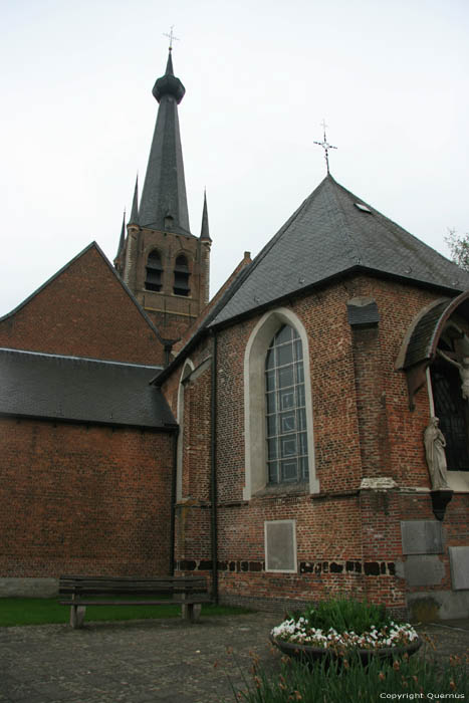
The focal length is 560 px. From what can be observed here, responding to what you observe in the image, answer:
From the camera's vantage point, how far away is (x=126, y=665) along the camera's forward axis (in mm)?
6188

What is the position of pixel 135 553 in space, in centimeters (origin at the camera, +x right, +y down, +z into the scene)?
(-264, 536, 1476)

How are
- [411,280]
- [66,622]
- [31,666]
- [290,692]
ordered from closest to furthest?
1. [290,692]
2. [31,666]
3. [66,622]
4. [411,280]

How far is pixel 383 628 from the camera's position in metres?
5.50

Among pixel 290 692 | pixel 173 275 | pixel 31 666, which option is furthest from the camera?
pixel 173 275

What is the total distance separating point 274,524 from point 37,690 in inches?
258

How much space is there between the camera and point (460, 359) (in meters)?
11.5

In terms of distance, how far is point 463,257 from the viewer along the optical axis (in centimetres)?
2336

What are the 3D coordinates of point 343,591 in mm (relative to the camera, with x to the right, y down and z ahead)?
(1874, 4100, 9531)

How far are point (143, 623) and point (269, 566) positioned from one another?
2890mm

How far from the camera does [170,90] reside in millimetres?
43219

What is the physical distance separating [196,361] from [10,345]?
726cm

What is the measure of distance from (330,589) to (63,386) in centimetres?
1040

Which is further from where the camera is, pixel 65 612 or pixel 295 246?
pixel 295 246

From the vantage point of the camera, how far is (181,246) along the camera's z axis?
129ft

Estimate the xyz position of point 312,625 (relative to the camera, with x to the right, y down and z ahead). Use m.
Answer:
(0.82, 2.85, 5.79)

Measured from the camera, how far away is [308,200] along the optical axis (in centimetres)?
1605

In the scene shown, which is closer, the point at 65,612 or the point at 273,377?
the point at 65,612

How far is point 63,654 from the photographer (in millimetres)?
6715

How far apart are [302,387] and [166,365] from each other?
32.1ft

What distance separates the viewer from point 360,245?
12.2m

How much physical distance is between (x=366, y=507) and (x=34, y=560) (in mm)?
8681

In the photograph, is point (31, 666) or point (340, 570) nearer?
point (31, 666)
